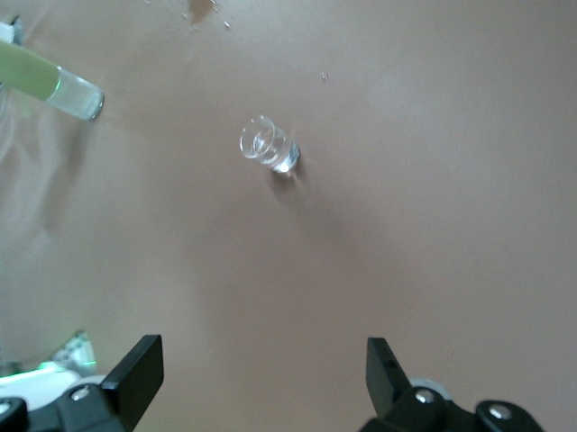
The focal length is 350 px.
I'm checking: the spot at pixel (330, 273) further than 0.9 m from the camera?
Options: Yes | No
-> No
